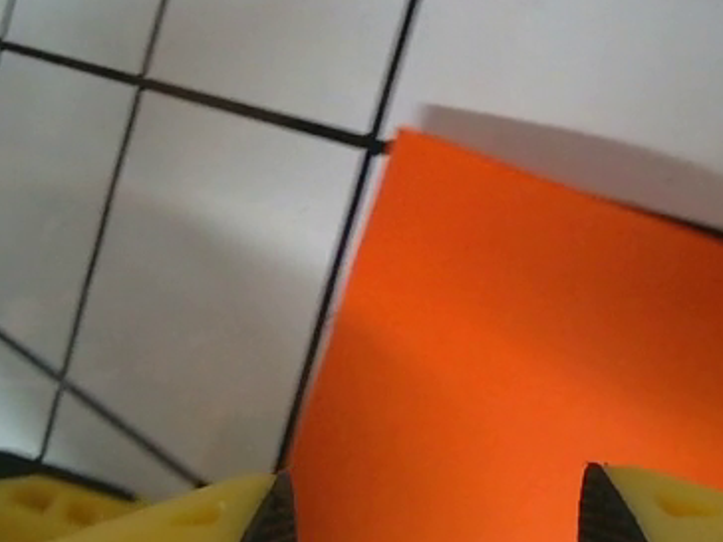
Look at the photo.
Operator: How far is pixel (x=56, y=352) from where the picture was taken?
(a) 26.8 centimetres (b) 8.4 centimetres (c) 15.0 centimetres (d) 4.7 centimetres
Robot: a
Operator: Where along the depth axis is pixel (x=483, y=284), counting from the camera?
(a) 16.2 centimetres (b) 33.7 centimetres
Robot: a
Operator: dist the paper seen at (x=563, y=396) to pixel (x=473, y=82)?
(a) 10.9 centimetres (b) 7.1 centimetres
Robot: b
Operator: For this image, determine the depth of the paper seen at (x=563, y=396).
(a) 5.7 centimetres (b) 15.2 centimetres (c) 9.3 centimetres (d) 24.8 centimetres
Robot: b
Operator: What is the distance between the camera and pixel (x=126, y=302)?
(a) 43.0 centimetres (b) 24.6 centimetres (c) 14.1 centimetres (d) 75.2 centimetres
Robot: b
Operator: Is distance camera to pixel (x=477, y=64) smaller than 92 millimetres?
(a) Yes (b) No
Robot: b
